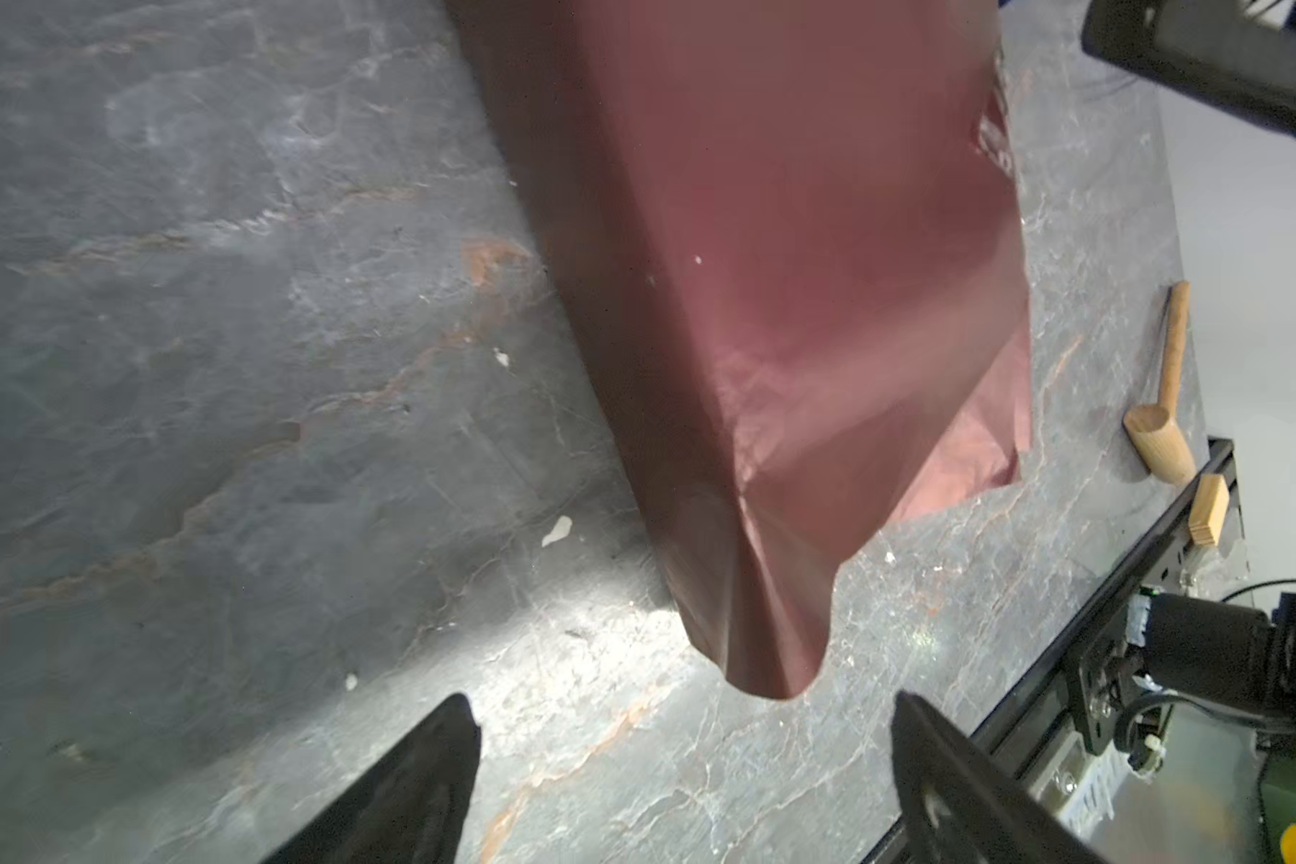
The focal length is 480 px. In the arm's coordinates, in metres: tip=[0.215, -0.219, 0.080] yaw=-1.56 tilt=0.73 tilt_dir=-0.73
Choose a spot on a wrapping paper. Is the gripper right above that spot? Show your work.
Wrapping paper: at (760, 160)
Where the gripper would land: (569, 612)
Gap right in the picture ~ 0.017 m
Gap up in the picture ~ 0.109 m
Picture right, in the arm's axes = (cos(yaw), sin(yaw)) = (cos(-1.56), sin(-1.56)) = (0.011, -1.000)
Picture up, in the arm's axes = (-sin(yaw), cos(yaw)) = (1.000, 0.011)
Move = gap right * picture right + gap up * picture up = 0.017 * (0.011, -1.000) + 0.109 * (1.000, 0.011) = (0.109, -0.016) m
New position = tip + move = (0.215, -0.219) + (0.109, -0.016) = (0.324, -0.235) m
Length of the move = sqrt(0.109**2 + (-0.016)**2) = 0.110 m
Lined up (within 0.02 m)? 0.110 >= 0.02, so no
